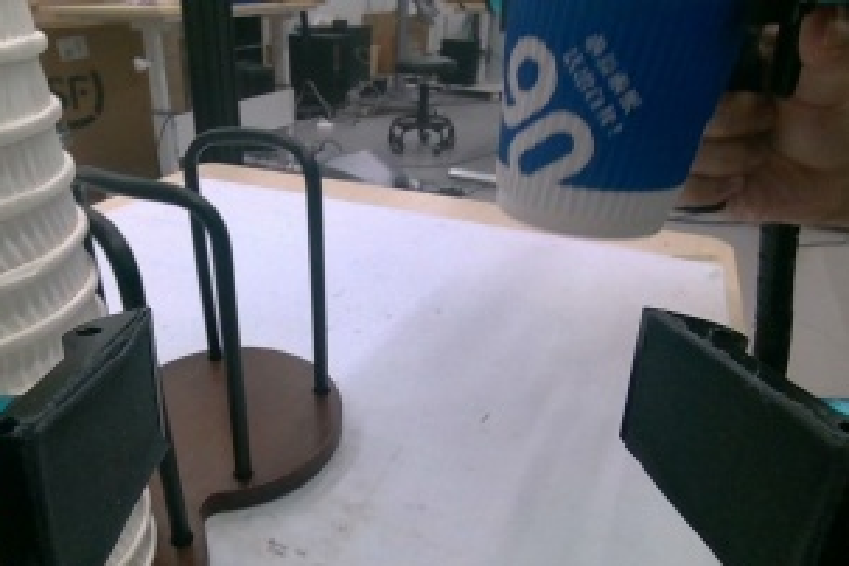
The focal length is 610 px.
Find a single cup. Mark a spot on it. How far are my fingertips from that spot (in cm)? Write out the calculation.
Where the fingertips would meet: pixel (391, 376), depth: about 11.4 cm
Single cup: pixel (609, 113), depth: about 16.8 cm
Forward = object depth - fingertip depth = 16.8 - 11.4 = 5.4 cm
Right of the fingertips: about 6.6 cm
Down from the fingertips: about -6.9 cm
Straight-line distance = sqrt(forward^2 + right^2 + down^2) = sqrt(5.4^2 + 6.6^2 + (-6.9)^2) = 11.0 cm
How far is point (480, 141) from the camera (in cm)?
336.1
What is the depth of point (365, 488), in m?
0.259
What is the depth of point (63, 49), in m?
2.298
